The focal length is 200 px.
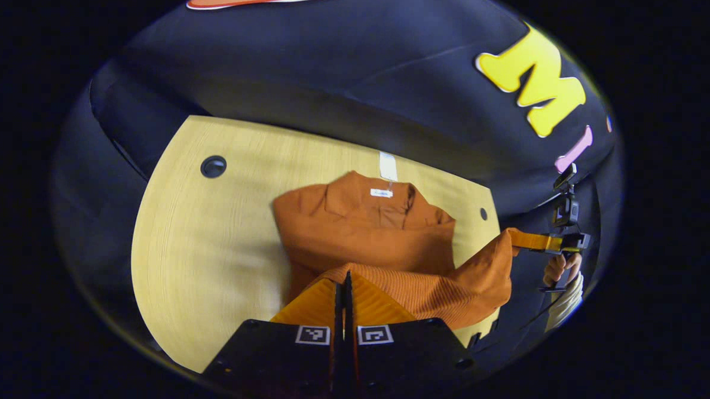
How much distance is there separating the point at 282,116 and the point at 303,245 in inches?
12.07

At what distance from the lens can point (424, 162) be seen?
21.10 inches

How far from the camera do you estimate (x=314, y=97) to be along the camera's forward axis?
0.952ft

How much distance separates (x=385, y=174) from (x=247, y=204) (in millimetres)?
331

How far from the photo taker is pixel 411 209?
1.454 ft

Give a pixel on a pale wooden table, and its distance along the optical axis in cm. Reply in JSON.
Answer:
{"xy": [203, 235], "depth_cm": 26.2}

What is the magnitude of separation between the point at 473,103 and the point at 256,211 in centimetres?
45.3

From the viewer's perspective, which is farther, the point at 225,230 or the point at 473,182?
the point at 473,182

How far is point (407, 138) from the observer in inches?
16.19

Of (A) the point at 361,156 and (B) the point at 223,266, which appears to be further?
(A) the point at 361,156

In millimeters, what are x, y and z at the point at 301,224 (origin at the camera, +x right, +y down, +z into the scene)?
(-97, 53, 334)

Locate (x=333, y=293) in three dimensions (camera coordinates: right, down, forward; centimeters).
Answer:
(-1.2, 6.6, 10.5)

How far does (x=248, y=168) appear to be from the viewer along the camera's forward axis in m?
0.34

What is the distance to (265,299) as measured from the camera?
26.7 centimetres

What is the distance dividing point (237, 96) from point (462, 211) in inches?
27.98

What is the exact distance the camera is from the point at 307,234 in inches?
13.07

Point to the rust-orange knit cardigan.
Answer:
(370, 229)

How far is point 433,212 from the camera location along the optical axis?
0.47 m

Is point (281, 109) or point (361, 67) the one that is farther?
point (281, 109)
